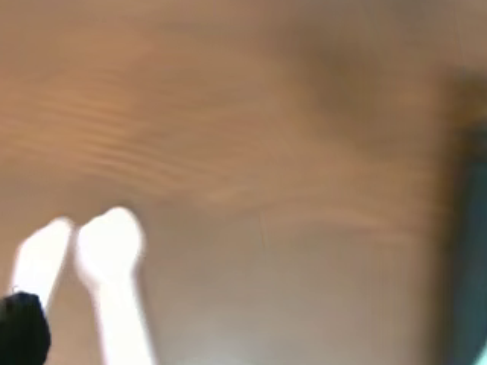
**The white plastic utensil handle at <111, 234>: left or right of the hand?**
left

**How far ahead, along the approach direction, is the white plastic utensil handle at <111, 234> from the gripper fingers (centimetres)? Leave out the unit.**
27.2

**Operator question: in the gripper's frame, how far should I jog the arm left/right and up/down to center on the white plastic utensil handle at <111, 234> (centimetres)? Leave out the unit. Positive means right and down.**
[-12.8, 18.1]

